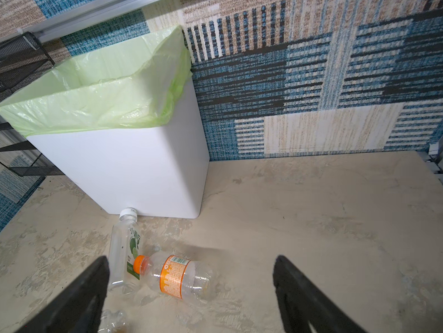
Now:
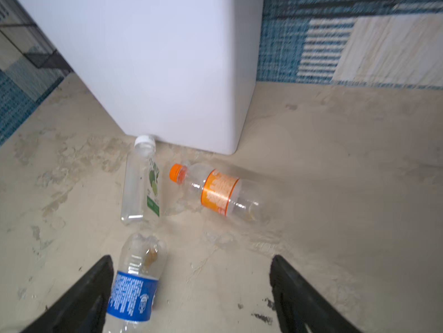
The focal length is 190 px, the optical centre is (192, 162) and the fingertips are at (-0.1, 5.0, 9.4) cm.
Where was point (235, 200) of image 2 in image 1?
[189, 284]
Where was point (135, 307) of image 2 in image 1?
out of view
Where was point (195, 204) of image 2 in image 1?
[160, 292]
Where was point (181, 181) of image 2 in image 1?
[144, 272]
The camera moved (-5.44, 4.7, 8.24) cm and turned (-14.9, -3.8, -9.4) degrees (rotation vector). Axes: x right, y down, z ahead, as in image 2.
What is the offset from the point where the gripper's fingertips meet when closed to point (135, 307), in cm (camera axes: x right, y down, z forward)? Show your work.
In image 1: out of view, so can't triangulate
Estimated depth: about 20.5 cm
Right of the camera: about -6.1 cm
Down from the camera: about 14.7 cm
Offset = (right, down, depth) - fingertips = (-6.1, 14.7, 20.5) - (-0.1, 5.0, 9.4) = (-6.0, 9.7, 11.1) cm
If I closed now, would that point be between the fingertips? no
